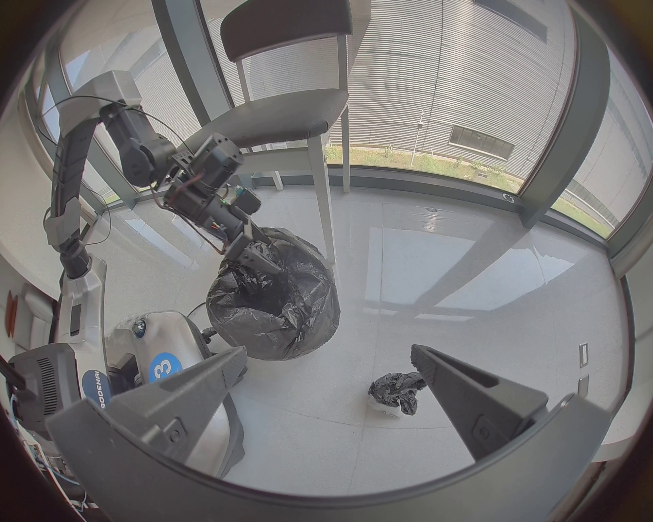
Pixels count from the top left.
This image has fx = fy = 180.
which one is more distant pixel (358, 292) or pixel (353, 165)

pixel (353, 165)

Could you work out the distance between pixel (348, 256) and pixel (259, 383)? (Unit: meters)

0.500

Along the viewing direction, how far away is pixel (396, 399)? (Unit: meters)

0.279

Is pixel (479, 330) nearer than 1 metre to the camera or not? True or false?

True

am i right that pixel (354, 110) is further from camera than pixel (259, 383)
True or false?

True

Need depth of pixel (348, 256) from the camera. (Unit: meters)

0.617

